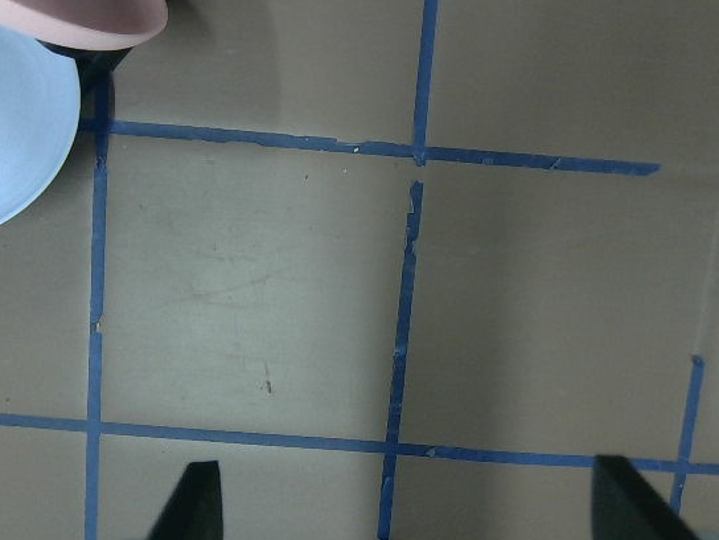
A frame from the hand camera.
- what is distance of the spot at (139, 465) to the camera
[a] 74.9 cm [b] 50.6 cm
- b
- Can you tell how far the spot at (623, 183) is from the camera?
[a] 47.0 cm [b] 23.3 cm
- a
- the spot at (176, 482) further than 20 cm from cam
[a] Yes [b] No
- a
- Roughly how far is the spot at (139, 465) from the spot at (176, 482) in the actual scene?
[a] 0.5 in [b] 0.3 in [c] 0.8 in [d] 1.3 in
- d
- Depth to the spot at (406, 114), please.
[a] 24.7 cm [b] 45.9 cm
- b
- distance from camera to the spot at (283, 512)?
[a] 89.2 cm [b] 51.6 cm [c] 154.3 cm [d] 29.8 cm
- b
